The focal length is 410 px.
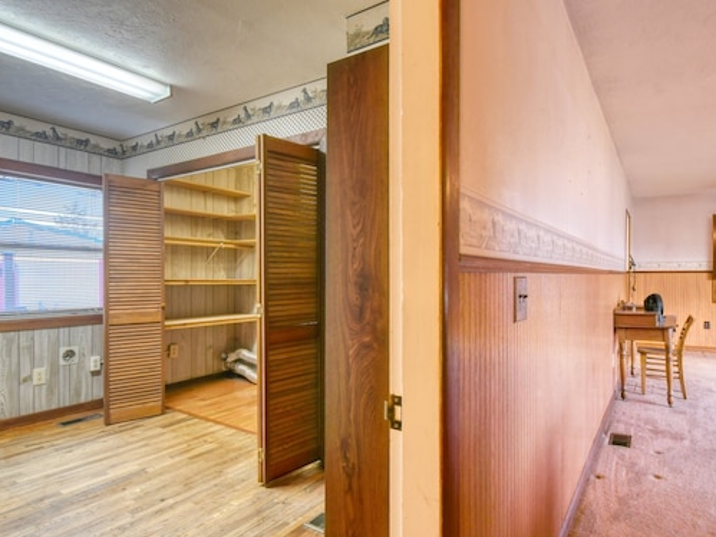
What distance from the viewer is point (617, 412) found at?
358 centimetres

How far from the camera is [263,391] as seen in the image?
235 centimetres

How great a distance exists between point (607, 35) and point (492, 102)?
156 cm

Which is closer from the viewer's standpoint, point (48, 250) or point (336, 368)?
point (336, 368)

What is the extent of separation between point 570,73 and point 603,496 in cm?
219

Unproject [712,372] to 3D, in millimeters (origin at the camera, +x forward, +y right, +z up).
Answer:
(4874, 4180, -1224)

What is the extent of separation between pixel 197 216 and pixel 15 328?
1815 millimetres

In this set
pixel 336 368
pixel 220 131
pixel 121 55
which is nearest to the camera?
pixel 336 368

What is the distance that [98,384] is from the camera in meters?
3.80

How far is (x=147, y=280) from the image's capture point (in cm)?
347

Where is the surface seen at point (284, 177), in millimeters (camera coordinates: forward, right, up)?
(2437, -431, 538)

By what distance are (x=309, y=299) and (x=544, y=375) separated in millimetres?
1453

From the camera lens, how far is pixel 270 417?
2.37 m

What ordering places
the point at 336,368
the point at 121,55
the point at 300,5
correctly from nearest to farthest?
the point at 336,368 < the point at 300,5 < the point at 121,55

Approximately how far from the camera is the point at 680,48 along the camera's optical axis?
2163 mm

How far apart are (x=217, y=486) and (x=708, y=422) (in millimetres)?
3665

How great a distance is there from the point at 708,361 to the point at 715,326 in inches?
42.9

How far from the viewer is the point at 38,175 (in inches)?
136

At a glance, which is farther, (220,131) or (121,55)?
(220,131)

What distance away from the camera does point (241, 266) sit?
4845 mm

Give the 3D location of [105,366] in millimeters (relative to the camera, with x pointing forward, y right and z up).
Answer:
(3254, -1961, -762)

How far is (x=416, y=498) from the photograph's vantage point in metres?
0.82

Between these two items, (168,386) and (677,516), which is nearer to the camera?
(677,516)
